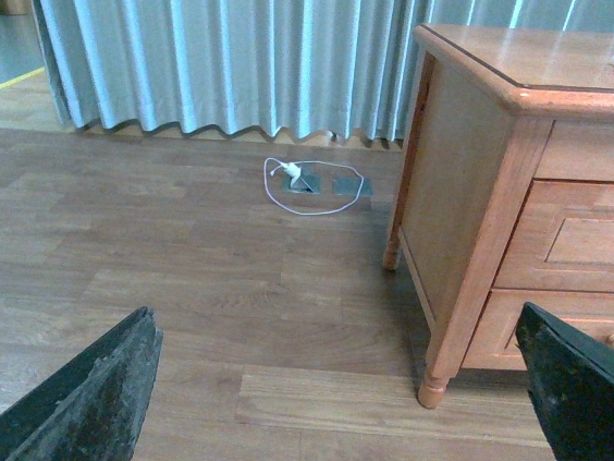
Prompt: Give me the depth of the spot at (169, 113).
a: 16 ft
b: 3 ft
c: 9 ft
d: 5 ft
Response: d

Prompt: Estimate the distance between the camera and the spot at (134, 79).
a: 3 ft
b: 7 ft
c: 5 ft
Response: c

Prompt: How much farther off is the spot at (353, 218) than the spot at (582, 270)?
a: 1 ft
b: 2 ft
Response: b

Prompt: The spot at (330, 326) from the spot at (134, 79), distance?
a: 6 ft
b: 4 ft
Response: b

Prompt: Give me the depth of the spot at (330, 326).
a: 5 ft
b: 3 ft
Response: b

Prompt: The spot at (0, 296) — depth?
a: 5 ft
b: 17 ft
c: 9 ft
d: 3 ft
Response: d

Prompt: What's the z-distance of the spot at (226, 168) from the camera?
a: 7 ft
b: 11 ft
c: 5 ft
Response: c

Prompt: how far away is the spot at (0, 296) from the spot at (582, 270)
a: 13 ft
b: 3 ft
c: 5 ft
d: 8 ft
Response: b

